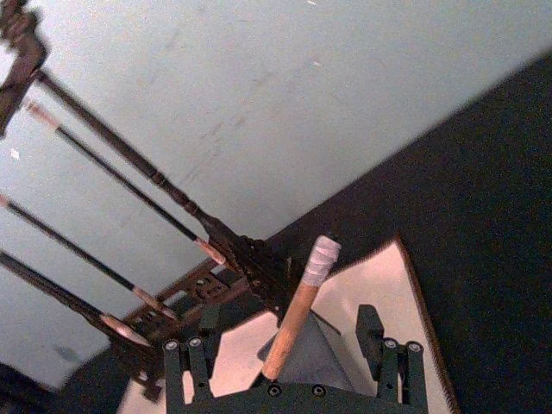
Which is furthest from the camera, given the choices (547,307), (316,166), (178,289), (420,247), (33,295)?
(33,295)

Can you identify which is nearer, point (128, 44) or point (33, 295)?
point (128, 44)

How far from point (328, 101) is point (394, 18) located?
11.0cm

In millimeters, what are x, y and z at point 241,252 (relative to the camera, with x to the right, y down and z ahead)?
(-33, 45, 344)

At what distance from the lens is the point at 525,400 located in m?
0.19

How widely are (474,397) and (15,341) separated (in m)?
0.99

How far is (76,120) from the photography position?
1.507 ft

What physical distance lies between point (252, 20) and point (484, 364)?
1.239 feet

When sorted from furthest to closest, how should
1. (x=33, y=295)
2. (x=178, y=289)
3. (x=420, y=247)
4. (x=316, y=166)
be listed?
(x=33, y=295), (x=316, y=166), (x=178, y=289), (x=420, y=247)

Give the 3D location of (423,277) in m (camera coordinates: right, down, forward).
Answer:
(0.126, 0.059, 0.286)

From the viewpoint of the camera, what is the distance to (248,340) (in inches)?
15.68

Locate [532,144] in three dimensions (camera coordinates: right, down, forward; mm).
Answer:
(227, -55, 295)

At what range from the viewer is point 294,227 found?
0.51 m

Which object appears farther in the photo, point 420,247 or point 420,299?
point 420,247

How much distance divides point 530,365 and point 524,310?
1.37 inches

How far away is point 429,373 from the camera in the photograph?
228 millimetres

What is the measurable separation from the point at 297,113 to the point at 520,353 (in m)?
0.33

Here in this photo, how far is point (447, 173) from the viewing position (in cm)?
34.7

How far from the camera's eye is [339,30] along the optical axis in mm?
370

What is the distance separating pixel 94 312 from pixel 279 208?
28.3 cm

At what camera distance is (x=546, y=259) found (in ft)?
0.74

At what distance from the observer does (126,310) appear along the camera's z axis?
702 mm

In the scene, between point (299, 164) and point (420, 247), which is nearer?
point (420, 247)
